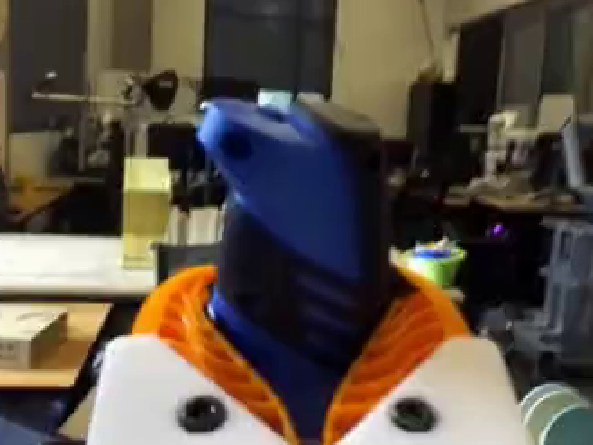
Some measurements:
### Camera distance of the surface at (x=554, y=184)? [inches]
170.0 inches

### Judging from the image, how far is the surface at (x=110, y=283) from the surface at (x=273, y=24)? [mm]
4175 millimeters

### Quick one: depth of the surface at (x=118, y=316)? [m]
2.044 meters

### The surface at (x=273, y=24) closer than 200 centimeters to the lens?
No

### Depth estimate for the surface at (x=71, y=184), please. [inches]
170.0 inches

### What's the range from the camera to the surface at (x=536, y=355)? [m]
3.466 meters

